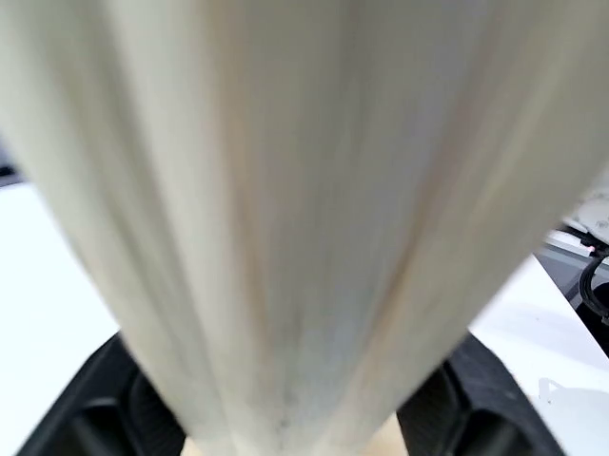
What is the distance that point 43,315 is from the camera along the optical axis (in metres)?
0.199

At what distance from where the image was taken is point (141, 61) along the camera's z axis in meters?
0.036

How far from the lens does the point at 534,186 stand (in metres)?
0.045

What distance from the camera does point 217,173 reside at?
0.043 m

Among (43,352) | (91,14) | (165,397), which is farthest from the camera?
(43,352)

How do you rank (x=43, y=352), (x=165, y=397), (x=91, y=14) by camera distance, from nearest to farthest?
(x=91, y=14), (x=165, y=397), (x=43, y=352)

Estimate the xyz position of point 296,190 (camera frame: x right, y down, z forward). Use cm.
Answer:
(-0.1, -0.9, 4.2)

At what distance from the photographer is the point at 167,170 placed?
1.74 inches

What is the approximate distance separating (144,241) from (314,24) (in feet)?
0.135

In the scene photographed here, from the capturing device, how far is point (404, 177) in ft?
0.136

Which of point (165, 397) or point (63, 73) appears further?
point (165, 397)

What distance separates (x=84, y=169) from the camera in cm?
4.6

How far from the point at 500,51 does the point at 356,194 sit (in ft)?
0.081

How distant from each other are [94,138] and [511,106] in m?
0.059

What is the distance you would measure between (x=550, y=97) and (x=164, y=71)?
2.00 inches

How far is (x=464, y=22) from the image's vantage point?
1.38 inches

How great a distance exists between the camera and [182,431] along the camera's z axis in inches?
2.52

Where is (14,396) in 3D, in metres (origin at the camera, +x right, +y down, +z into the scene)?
(-0.158, 0.081, 0.154)

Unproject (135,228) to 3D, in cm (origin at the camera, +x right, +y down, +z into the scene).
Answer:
(-2.8, -0.3, 4.9)

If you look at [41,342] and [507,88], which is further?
[41,342]

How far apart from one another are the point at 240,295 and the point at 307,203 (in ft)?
0.065
